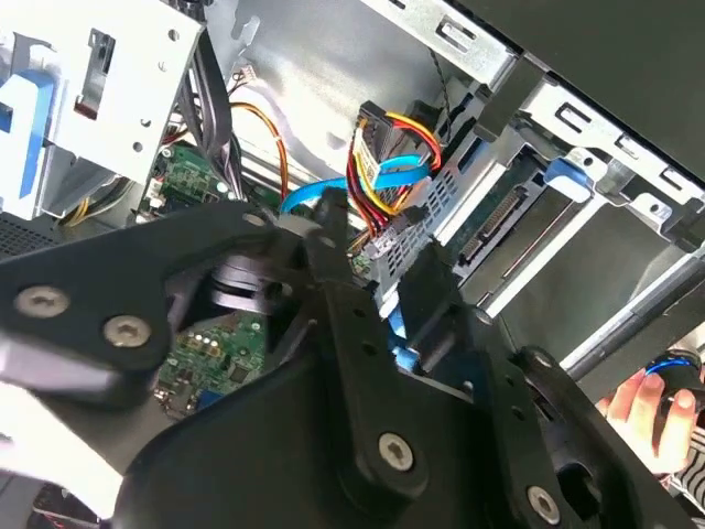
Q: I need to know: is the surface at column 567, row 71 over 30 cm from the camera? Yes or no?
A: No.
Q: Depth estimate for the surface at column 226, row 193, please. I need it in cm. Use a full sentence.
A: The estimated depth of the surface at column 226, row 193 from the camera is 31.3 cm.
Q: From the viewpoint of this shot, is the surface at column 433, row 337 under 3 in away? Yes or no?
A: No.
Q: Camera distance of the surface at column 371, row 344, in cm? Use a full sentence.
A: The distance from the camera to the surface at column 371, row 344 is 8.2 cm.
